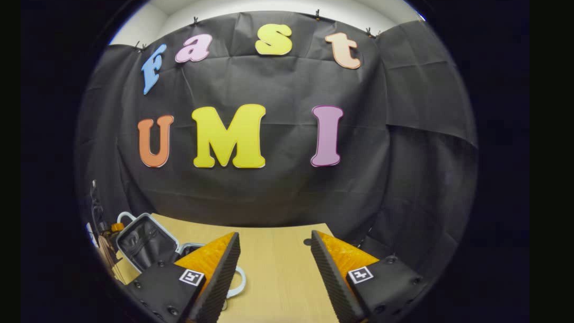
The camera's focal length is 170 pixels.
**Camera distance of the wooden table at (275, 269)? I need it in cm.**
about 55.9 centimeters

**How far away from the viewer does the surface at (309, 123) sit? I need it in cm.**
about 78.9 centimeters

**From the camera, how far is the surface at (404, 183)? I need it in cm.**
about 88.5 centimeters

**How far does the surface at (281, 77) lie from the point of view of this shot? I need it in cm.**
about 76.6 centimeters

